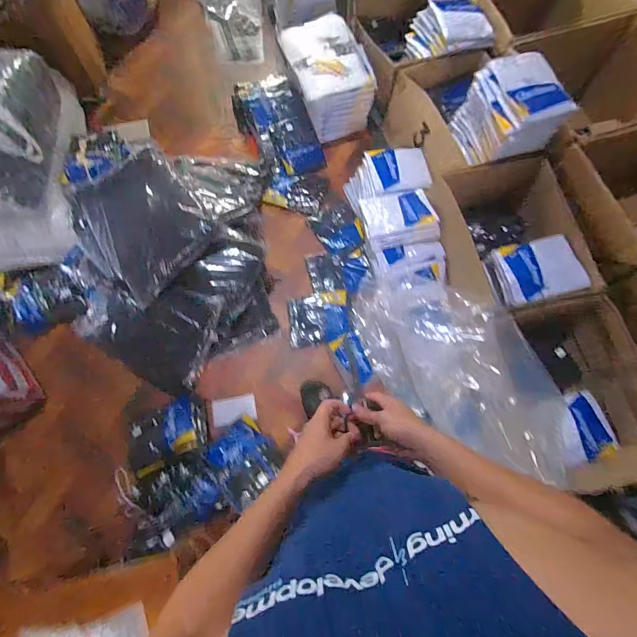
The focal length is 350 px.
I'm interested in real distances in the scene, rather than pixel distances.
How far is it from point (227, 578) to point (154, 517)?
43.15 inches

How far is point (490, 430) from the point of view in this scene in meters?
1.139

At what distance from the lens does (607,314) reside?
1.248 metres

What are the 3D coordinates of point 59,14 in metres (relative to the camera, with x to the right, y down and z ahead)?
(-1.261, -1.480, 1.686)

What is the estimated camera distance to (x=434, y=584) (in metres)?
0.224

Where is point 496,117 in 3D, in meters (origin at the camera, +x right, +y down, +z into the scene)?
(0.670, -0.756, 1.305)

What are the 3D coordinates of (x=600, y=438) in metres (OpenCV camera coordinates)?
(1.065, 0.455, 1.309)

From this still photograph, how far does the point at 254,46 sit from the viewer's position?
85.01 inches

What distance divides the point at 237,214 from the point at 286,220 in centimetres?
31.0

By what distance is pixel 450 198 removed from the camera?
146.0cm

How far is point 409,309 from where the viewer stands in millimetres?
1361

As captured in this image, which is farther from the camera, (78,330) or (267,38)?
(267,38)

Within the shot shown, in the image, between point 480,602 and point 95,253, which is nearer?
point 480,602

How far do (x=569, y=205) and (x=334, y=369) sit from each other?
1.191 metres

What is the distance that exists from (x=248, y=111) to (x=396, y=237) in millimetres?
1111

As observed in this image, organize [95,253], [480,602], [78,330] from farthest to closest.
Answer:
[78,330]
[95,253]
[480,602]

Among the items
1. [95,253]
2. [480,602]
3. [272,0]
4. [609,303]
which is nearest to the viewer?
[480,602]

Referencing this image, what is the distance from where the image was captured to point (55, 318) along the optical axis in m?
1.616

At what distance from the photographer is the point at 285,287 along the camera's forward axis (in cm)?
162.6

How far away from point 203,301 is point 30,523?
1.207 metres

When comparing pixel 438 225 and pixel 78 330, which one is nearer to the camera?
pixel 438 225

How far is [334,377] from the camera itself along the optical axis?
1.529 m

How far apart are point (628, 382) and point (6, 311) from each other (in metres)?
2.551
